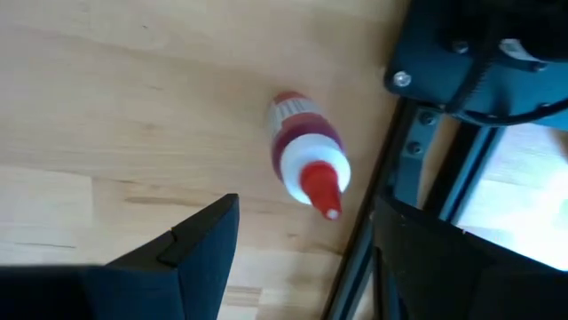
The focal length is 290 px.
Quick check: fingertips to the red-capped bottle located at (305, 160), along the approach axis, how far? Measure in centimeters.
0.9 centimetres
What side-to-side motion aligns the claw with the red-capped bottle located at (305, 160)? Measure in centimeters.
left by 0.2 centimetres
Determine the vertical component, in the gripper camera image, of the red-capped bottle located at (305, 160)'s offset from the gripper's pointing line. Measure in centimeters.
up by 1.6 centimetres
